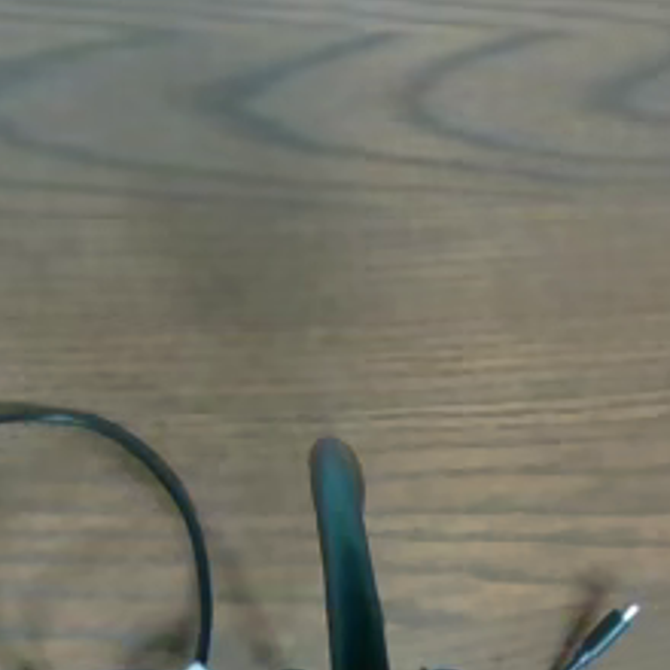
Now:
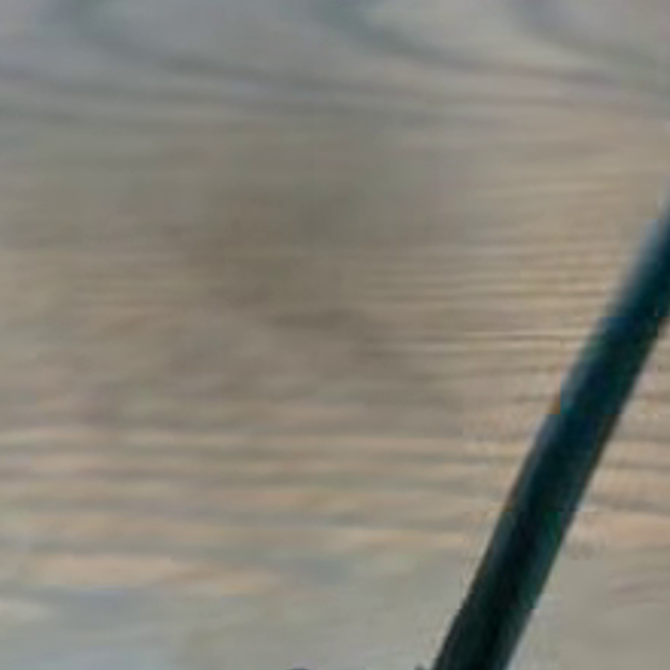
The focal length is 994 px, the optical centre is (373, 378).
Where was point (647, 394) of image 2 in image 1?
[516, 467]
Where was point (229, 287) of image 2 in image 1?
[113, 373]
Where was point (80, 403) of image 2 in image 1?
out of view
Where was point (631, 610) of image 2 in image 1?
out of view
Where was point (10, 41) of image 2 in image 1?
out of view
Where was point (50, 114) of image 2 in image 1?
out of view
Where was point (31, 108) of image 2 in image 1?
out of view
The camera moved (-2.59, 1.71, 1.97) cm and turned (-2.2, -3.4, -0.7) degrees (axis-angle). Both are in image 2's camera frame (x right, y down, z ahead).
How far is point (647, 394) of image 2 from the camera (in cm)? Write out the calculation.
Match in image 1: (516, 467)
Lens distortion: small
Corrected for the turn = (516, 467) rotated by (2.2, 3.4, 0.7) degrees = (575, 431)
Disparity in x = 575 − 647 = -72 px
Pixels from centre = 575 − 373 = 202 px
Depth = (focal length × move right − pixels from centre × move ahead) ÷ disparity = (994 × (-2.59) − 202 × 1.97) ÷ (-72) = (-2574.46 − 397.94) ÷ (-72) = -2972.4 ÷ (-72) = 41.3 cm
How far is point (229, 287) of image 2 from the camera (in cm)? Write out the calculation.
Match in image 1: (113, 373)
Lens distortion: small
Corrected for the turn = (113, 373) rotated by (2.2, 3.4, 0.7) degrees = (175, 332)
Disparity in x = 175 − 229 = -54 px
Pixels from centre = 175 − 373 = -198 px
Depth = (focal length × move right − pixels from centre × move ahead) ÷ disparity = (994 × (-2.59) − (-198) × 1.97) ÷ (-54) = (-2574.46 − (-390.06)) ÷ (-54) = -2184.4 ÷ (-54) = 40.5 cm
